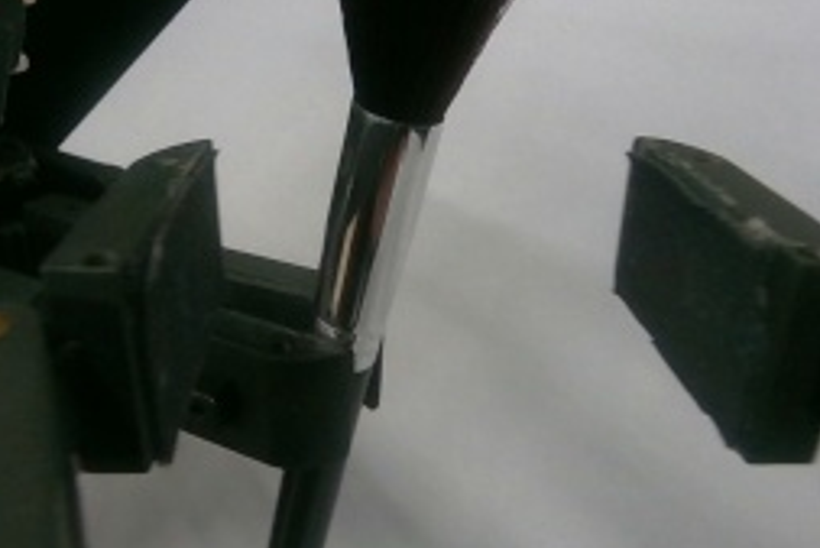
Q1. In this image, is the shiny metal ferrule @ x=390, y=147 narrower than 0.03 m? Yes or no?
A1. yes

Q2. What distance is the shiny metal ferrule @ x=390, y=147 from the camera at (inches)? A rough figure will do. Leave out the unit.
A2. 4

